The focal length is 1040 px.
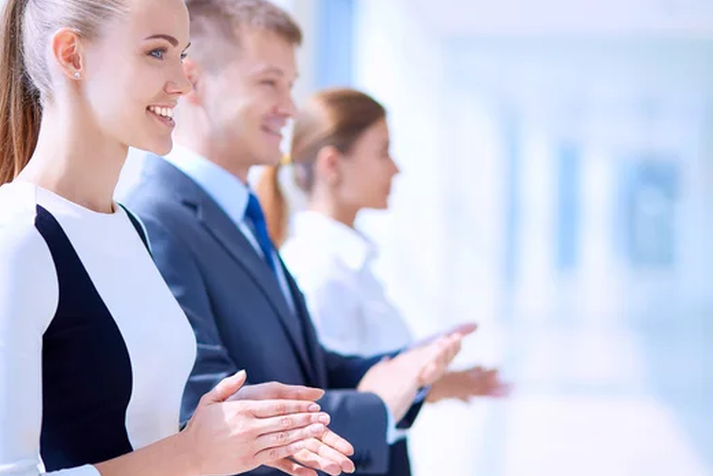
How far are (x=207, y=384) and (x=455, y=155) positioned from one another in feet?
40.0

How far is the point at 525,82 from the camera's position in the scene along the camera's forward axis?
14.4 meters

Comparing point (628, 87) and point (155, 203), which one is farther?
point (628, 87)

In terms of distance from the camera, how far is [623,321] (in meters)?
14.7

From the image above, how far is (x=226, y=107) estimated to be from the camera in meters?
1.99

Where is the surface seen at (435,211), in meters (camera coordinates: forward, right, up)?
(12.42, 0.94, 0.31)

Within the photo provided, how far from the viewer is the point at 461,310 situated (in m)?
13.0

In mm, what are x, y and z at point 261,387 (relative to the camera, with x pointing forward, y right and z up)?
(1273, -116, -182)

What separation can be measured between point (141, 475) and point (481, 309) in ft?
41.6

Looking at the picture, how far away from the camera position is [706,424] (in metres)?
7.08

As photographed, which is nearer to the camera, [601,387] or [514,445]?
[514,445]

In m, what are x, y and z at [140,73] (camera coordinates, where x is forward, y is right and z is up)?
(1.27, -0.26, 0.20)

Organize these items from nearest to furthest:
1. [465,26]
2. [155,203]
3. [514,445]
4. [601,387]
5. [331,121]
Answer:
[155,203] → [331,121] → [514,445] → [601,387] → [465,26]

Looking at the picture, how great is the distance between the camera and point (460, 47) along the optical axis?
1351 centimetres

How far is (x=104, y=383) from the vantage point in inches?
47.0

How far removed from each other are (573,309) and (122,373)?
15.0 m

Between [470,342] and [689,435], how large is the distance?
4714 mm

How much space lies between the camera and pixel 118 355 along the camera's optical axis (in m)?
1.20

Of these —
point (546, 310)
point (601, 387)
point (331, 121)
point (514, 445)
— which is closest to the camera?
point (331, 121)

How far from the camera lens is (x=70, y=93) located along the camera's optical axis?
1.26 m

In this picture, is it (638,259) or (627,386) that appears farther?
(638,259)

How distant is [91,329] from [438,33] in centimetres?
1224

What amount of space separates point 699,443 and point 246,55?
5.23 m
